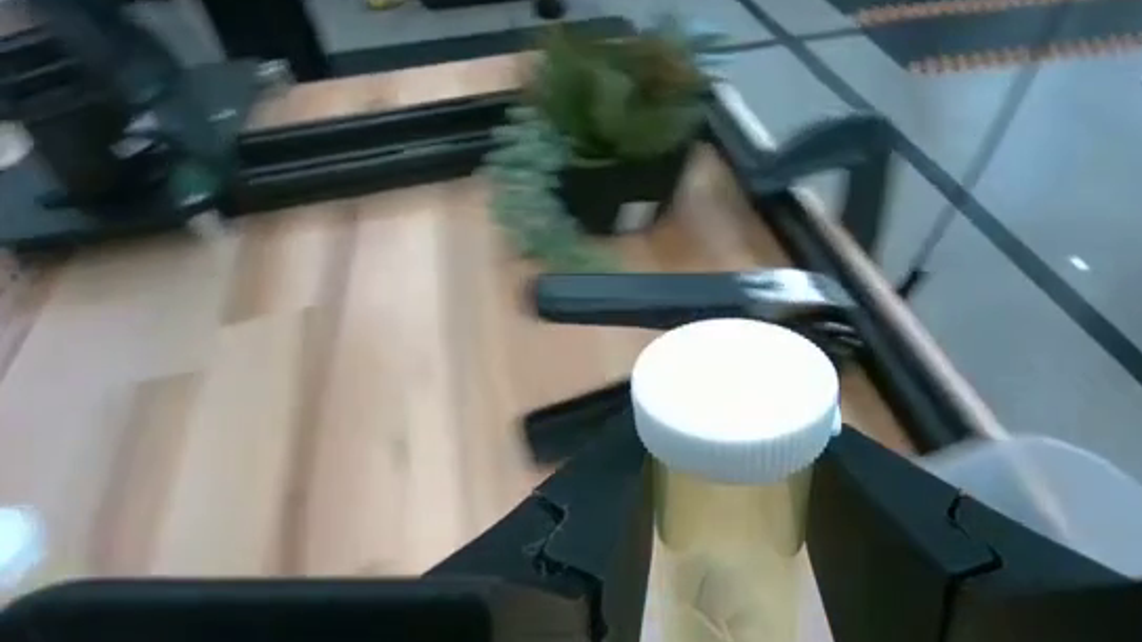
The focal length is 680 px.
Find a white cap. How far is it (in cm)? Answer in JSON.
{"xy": [730, 377], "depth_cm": 8.4}
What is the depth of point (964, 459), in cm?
18.1
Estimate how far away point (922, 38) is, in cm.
261.1
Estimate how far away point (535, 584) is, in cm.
5.6
